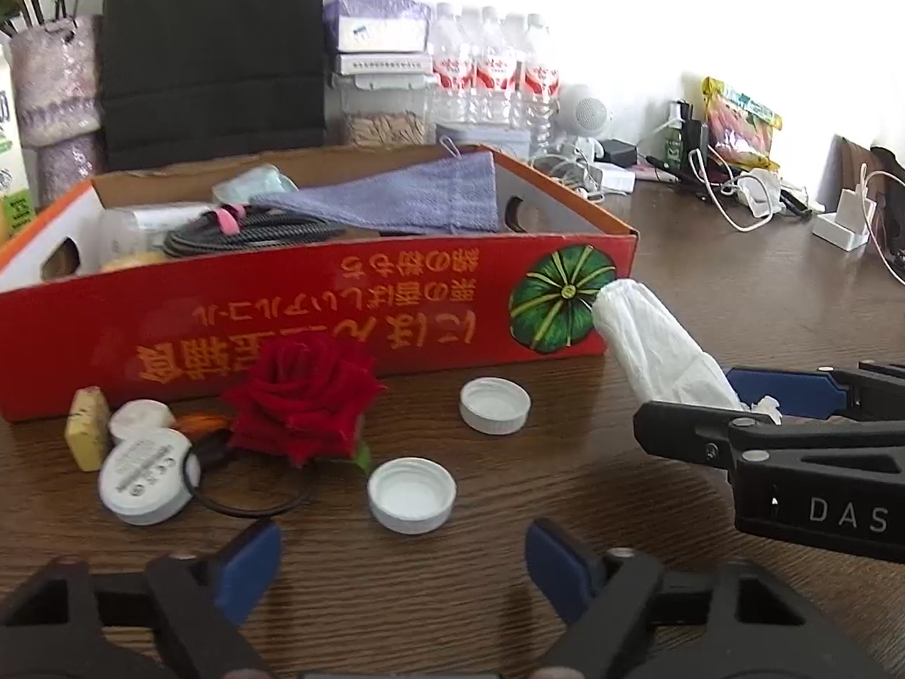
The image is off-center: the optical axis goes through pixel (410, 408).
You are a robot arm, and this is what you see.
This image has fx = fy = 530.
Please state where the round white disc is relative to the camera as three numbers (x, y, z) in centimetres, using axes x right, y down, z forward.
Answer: -9.4, 3.0, 17.7
